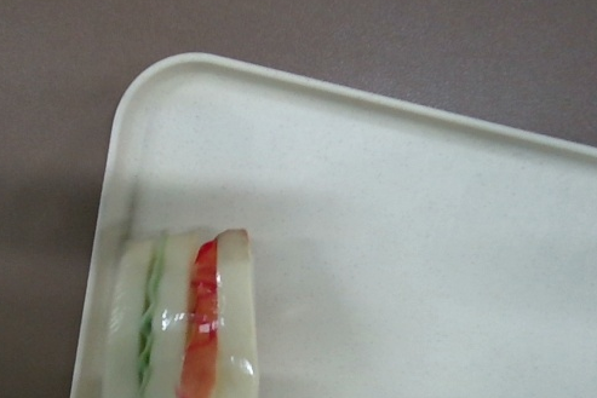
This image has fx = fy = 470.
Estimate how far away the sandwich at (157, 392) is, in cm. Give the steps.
Physical span ~ 4.7 cm
Opposite edges: (102, 392), (257, 392)
Span in the image = 257 - 102 = 155 px
Distance from the camera = focal length * physical span / span in the image = 470 * 4.7 / 155 = 14.3 cm
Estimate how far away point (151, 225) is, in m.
0.206
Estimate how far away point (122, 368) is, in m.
0.141
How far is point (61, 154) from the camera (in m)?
0.204
